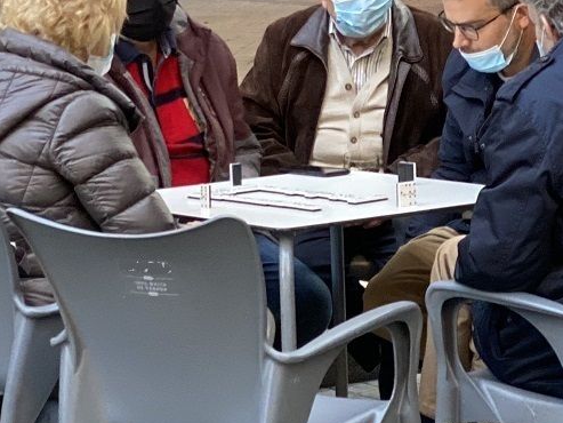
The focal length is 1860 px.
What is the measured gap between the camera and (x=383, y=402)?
3854 millimetres

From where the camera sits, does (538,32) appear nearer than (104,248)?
No

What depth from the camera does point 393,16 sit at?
5.53m

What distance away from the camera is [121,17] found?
447 centimetres

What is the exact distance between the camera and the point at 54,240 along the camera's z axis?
357cm

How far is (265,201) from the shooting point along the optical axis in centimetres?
459

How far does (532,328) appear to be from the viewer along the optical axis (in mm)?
3936

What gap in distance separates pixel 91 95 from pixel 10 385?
0.67 meters

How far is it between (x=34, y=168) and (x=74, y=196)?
11 cm

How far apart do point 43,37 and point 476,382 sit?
1283mm

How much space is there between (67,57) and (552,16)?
1093 millimetres

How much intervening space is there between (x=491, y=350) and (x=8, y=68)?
4.11 feet

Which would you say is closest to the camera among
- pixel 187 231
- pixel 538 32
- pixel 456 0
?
pixel 187 231

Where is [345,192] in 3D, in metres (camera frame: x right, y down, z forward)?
(0.16, -0.05, 4.67)

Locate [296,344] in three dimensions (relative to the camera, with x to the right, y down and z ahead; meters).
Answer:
(0.04, 0.32, 4.56)

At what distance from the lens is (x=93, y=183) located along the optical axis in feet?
13.5

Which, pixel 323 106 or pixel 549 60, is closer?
pixel 549 60

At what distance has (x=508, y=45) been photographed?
4.96 m

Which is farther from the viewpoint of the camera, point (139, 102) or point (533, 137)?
point (139, 102)

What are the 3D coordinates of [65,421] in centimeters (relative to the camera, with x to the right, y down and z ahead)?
(-42, 41, 366)

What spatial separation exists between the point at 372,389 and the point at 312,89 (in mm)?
1038

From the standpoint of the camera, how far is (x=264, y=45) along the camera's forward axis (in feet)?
18.6

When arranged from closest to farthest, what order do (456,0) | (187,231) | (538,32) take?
1. (187,231)
2. (538,32)
3. (456,0)
